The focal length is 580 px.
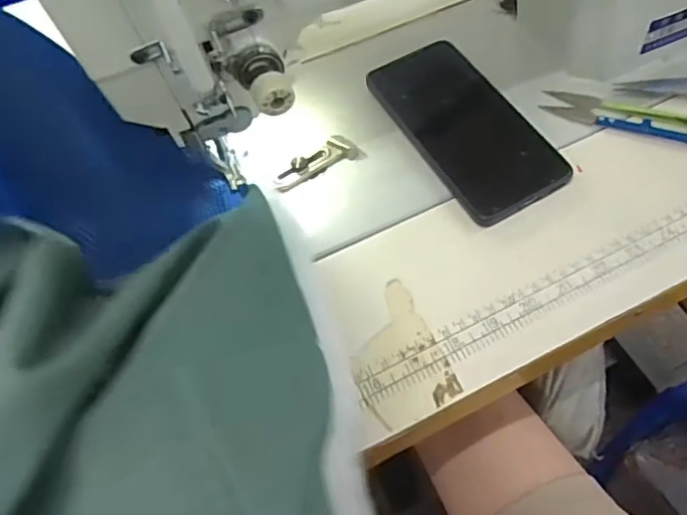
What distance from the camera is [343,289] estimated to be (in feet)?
1.187

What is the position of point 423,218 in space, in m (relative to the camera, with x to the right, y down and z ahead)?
(0.055, -0.026, 0.383)

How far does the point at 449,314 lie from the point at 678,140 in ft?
0.665

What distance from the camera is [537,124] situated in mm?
391

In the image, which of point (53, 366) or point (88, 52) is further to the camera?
point (88, 52)

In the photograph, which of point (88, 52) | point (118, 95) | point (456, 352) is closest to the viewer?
point (88, 52)

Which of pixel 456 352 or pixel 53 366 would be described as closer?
pixel 53 366

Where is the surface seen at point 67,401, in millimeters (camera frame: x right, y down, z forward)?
(-93, 49, 210)

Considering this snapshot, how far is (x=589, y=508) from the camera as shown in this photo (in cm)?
45.1

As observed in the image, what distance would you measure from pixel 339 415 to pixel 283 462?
33mm

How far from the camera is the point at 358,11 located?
484 millimetres

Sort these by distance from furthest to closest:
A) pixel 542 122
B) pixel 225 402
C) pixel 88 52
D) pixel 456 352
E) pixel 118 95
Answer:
pixel 542 122
pixel 456 352
pixel 118 95
pixel 88 52
pixel 225 402

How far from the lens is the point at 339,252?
38.0cm

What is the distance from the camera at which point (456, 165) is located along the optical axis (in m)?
0.381

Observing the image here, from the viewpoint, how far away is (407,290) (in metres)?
0.355

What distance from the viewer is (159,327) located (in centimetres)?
25.6

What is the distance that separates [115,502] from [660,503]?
700mm

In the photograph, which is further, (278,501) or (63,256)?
(63,256)

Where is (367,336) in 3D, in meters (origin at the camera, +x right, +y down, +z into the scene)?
(0.015, 0.046, 0.344)

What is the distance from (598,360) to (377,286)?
0.250 metres

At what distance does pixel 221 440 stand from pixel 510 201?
23.1 centimetres

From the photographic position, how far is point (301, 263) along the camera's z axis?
1.020 ft

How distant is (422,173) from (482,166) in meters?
0.043
